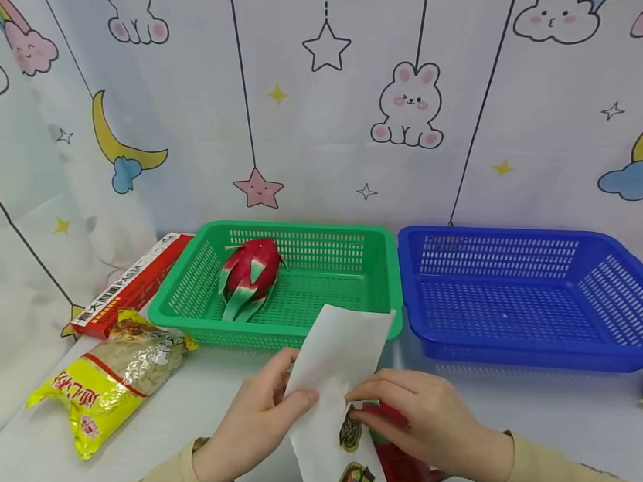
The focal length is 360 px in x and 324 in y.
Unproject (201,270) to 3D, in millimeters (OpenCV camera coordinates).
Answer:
(-207, 56, 618)

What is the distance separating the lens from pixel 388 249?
23.51 inches

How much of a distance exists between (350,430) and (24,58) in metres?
0.653

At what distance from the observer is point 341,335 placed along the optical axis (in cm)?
30.9

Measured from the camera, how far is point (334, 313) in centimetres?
29.9

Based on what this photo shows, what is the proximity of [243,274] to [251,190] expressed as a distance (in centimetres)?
22.1

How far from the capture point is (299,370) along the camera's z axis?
295 mm

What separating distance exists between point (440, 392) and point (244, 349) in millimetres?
340

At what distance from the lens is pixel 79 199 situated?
1.890 feet

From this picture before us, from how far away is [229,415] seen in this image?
286mm

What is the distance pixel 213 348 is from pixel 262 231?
9.69 inches

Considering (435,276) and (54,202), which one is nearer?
(54,202)

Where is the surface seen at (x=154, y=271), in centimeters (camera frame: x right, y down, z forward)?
(-31.1, 6.3, 66.1)

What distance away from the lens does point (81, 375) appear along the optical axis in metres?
0.458

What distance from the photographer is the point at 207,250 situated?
645 millimetres

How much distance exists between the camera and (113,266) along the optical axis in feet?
2.201

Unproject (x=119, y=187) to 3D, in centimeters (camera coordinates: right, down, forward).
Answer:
(-37.7, -11.0, 66.3)

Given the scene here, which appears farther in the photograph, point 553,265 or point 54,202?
point 553,265

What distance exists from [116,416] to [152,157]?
50.5 centimetres

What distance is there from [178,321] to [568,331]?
59.3cm
